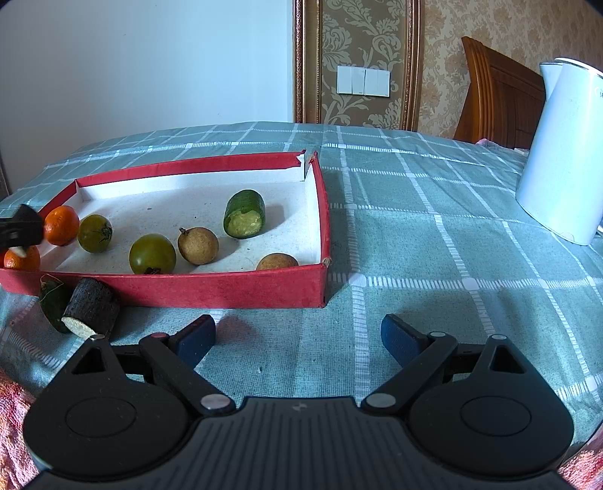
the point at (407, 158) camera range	40.4 centimetres.
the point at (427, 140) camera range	51.6 centimetres.
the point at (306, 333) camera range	15.7 centimetres.
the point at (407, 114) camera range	81.6 centimetres.
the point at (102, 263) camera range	20.0 centimetres.
